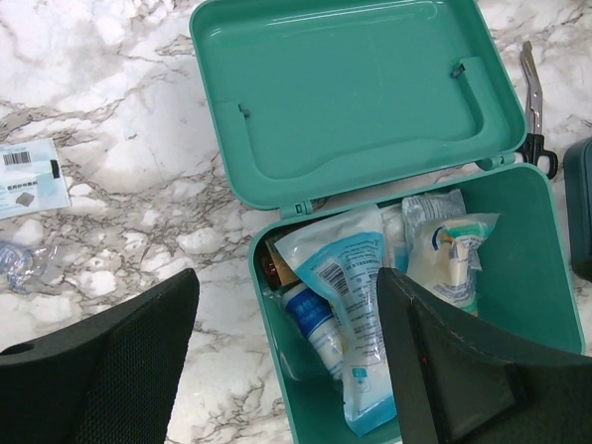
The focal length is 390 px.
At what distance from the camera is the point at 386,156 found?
0.269 meters

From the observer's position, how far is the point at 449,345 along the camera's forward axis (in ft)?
0.251

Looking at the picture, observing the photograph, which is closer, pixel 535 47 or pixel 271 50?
pixel 271 50

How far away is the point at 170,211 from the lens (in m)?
0.347

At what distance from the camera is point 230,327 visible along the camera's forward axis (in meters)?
0.352

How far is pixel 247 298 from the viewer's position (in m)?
0.355

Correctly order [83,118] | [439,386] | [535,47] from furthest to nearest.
[535,47] → [83,118] → [439,386]

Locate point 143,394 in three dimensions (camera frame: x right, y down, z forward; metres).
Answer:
(-0.038, 0.043, 0.097)

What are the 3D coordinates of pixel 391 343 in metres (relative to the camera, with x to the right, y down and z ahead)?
(0.031, 0.039, 0.125)

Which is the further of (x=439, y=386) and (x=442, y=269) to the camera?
(x=442, y=269)

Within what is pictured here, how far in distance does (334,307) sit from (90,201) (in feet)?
0.739

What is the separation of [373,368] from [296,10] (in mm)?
267

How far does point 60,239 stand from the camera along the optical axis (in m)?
0.332

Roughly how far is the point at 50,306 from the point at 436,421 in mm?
344

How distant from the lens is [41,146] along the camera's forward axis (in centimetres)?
33.0

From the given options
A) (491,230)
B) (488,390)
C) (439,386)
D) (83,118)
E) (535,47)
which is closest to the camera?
(488,390)

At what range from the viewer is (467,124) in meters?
0.294

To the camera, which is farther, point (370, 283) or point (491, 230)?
point (491, 230)

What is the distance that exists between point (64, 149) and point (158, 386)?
0.298 metres

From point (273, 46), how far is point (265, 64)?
16mm

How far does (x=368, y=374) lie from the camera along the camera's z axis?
0.267 m

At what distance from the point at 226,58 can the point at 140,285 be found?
202 mm

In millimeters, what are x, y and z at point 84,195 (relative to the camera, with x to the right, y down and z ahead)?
(-180, -23, 336)
